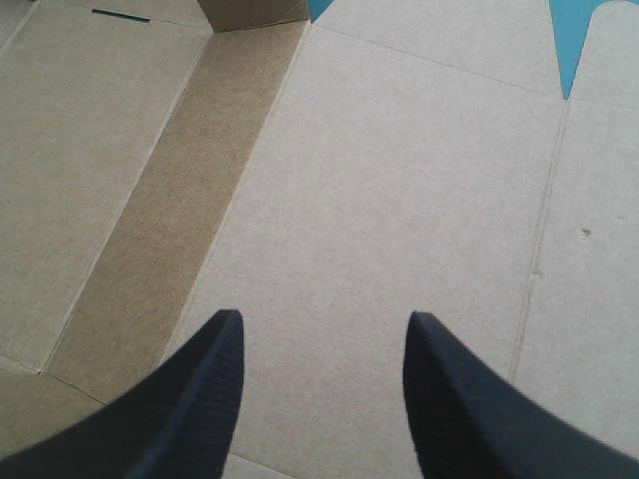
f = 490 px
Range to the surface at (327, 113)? approximately 0.351 m
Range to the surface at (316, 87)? approximately 0.362 m
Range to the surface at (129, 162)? approximately 0.365 m
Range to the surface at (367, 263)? approximately 0.301 m
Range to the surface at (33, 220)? approximately 0.354 m
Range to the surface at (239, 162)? approximately 0.328 m
